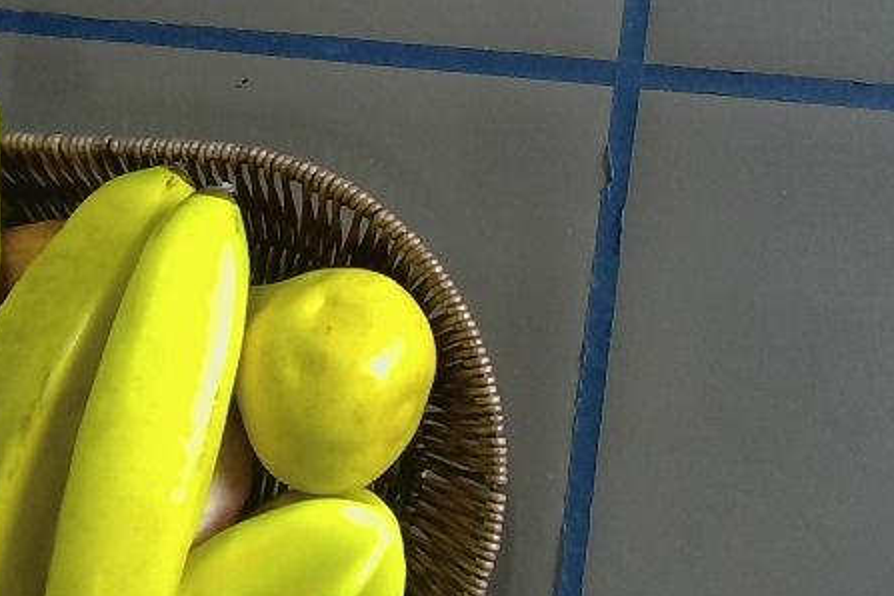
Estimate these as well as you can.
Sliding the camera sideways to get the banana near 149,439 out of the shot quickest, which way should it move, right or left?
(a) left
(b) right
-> b
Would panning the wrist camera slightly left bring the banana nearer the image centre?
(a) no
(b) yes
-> b
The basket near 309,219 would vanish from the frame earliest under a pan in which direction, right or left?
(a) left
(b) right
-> b
